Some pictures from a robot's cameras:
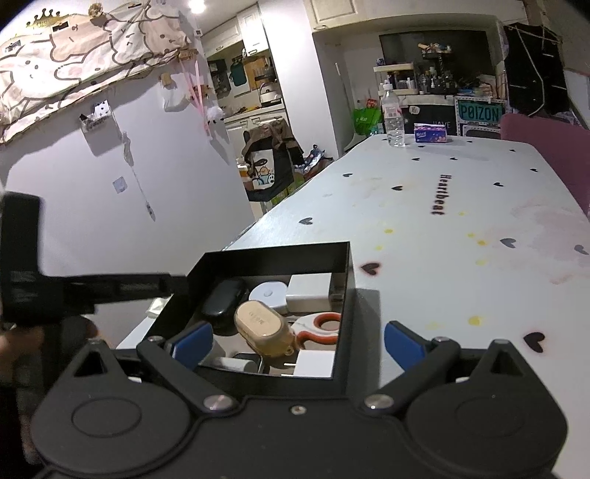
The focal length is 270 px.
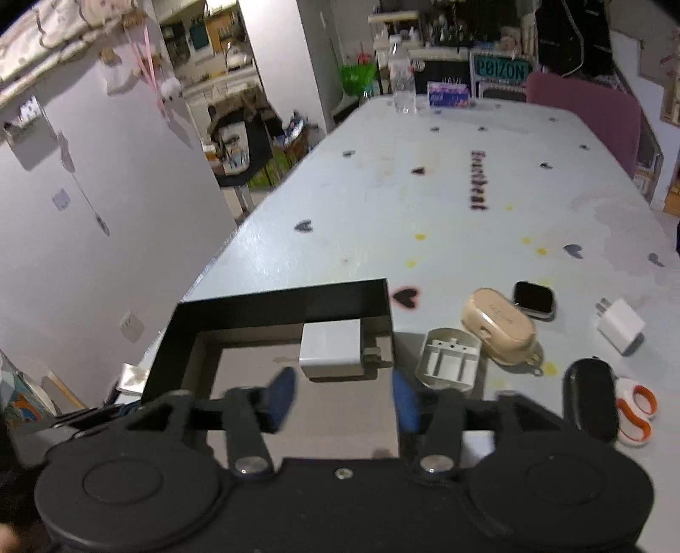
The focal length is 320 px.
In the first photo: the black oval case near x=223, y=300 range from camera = 325 millimetres.
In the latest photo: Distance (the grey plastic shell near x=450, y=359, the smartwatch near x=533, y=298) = 112 millimetres.
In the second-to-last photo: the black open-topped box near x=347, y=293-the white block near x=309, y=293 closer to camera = The black open-topped box.
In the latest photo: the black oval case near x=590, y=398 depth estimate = 178 millimetres.
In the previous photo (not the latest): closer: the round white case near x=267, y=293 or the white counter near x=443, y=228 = The round white case.
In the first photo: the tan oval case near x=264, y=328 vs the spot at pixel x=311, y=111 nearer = The tan oval case near x=264, y=328.
